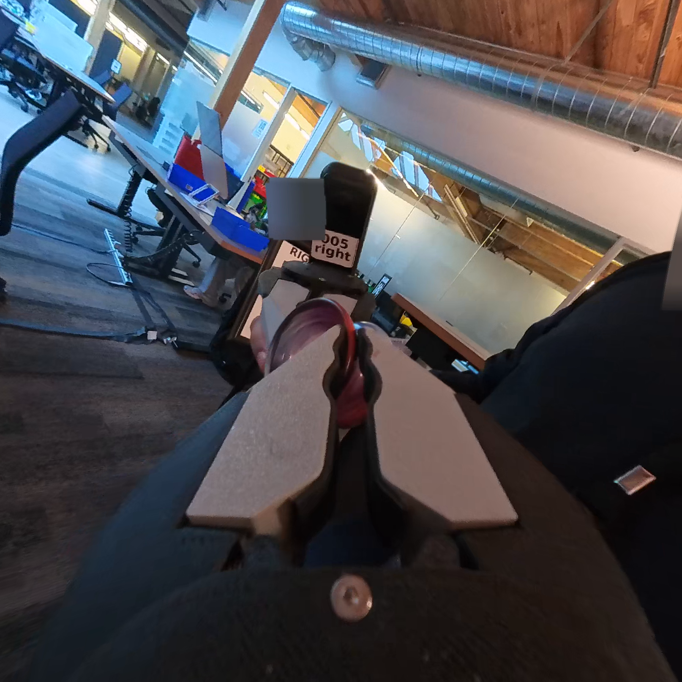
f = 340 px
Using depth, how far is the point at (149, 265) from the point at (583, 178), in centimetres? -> They're about 375.0 cm apart.
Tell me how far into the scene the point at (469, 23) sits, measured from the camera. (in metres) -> Estimated at 3.490 m.
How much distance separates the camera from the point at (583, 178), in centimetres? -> It's 288.8 cm away.
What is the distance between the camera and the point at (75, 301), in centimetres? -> The camera is 204.1 cm from the point at (75, 301).
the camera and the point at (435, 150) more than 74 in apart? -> yep
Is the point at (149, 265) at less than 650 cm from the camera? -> yep
